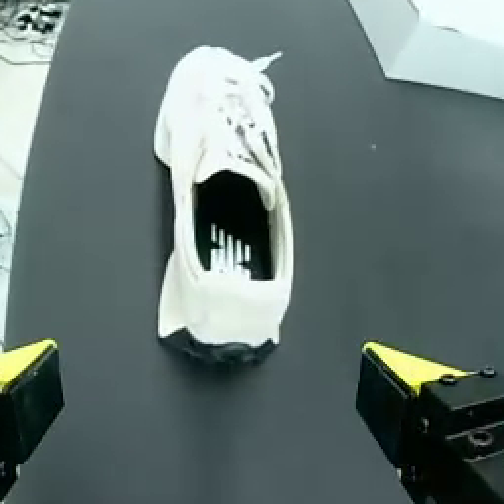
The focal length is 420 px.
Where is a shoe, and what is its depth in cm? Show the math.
Position in the image: (216, 240)
Endpoints: (174, 206), (286, 204)
Size in pixels = sqrt((286 - 174)^2 + (206 - 204)^2) = 112 px
Real size: about 7.5 cm
Distance from the camera = focal length * real size / size in pixels = 420 * 7.5 / 112 = 28.1 cm
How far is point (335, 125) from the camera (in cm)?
43.4
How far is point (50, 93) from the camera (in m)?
0.413
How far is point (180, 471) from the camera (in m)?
0.260
